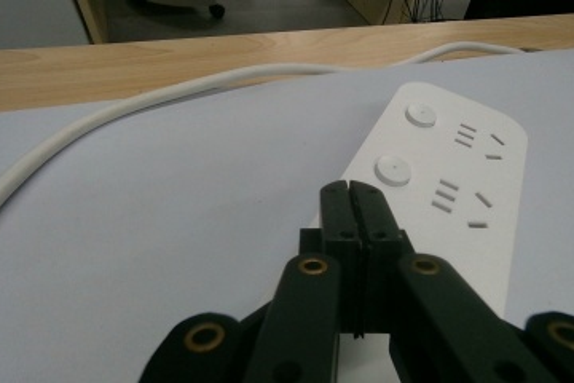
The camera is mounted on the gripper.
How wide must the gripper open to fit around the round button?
14mm

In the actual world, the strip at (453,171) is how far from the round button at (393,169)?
28mm

